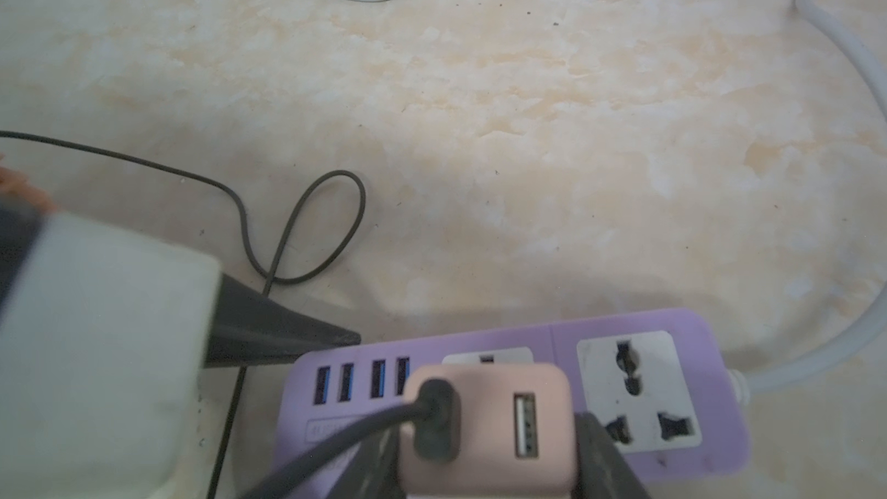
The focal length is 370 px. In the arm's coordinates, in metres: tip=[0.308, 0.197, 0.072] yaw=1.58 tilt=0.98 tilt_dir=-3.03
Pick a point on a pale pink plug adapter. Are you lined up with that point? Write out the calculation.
Pale pink plug adapter: pixel (515, 458)
Where the gripper would land, going straight down: (488, 414)
Error right in the picture ~ 0.009 m
Error up in the picture ~ -0.007 m
Picture right, in the arm's axes = (cos(yaw), sin(yaw)) = (cos(1.58), sin(1.58)) = (-0.009, 1.000)
Picture up, in the arm's axes = (-sin(yaw), cos(yaw)) = (-1.000, -0.009)
Move = error right * picture right + error up * picture up = 0.009 * (-0.009, 1.000) + (-0.007) * (-1.000, -0.009) = (0.007, 0.009) m
Target = tip + move = (0.308, 0.197) + (0.007, 0.009) = (0.315, 0.206) m
Distance to move = sqrt(0.007**2 + 0.009**2) = 0.011 m
Lined up (within 0.02 m)? 0.011 < 0.02, so yes
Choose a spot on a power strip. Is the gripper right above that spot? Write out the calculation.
Power strip: pixel (643, 366)
Where the gripper would land, going straight down: (488, 414)
Error right in the picture ~ 0.046 m
Error up in the picture ~ 0.014 m
Picture right, in the arm's axes = (cos(yaw), sin(yaw)) = (cos(1.58), sin(1.58)) = (-0.009, 1.000)
Picture up, in the arm's axes = (-sin(yaw), cos(yaw)) = (-1.000, -0.009)
Move = error right * picture right + error up * picture up = 0.046 * (-0.009, 1.000) + 0.014 * (-1.000, -0.009) = (-0.014, 0.046) m
Target = tip + move = (0.308, 0.197) + (-0.014, 0.046) = (0.294, 0.243) m
Distance to move = sqrt((-0.014)**2 + 0.046**2) = 0.048 m
Lined up (within 0.02 m)? 0.048 >= 0.02, so no
